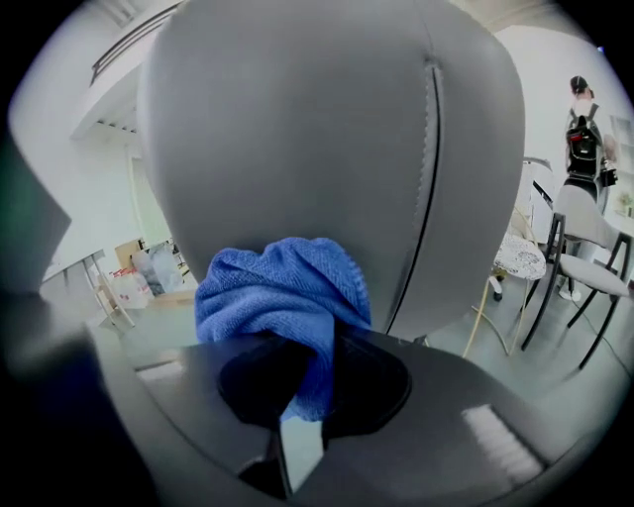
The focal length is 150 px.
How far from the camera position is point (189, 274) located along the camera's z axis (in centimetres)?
244.2
